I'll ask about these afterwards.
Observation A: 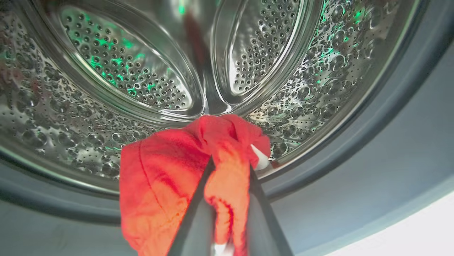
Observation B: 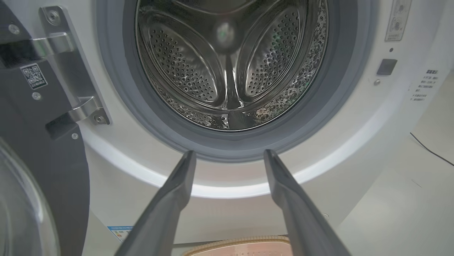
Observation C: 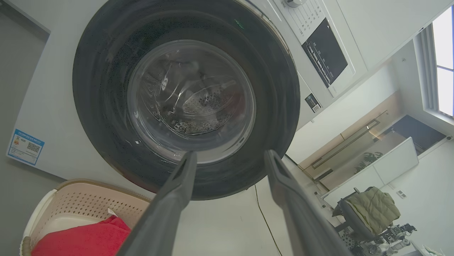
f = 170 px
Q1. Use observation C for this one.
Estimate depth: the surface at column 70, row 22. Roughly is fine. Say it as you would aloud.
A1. Eleven inches

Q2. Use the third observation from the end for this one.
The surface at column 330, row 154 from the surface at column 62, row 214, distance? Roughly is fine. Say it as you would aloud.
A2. Eight inches

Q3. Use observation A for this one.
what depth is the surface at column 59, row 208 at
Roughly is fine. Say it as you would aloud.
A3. Five inches

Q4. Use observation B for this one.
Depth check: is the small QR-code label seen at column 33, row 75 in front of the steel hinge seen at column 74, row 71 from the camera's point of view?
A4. Yes

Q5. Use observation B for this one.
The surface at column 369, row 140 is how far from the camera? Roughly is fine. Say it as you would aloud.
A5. Ten inches

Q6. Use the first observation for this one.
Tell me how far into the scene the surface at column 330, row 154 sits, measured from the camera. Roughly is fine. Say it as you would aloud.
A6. Five inches

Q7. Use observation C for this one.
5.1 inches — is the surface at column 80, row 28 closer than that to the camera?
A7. No

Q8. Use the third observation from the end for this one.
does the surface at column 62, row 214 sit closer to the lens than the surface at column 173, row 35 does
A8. Yes

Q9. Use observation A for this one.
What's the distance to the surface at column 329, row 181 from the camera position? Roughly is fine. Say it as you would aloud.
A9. Five inches

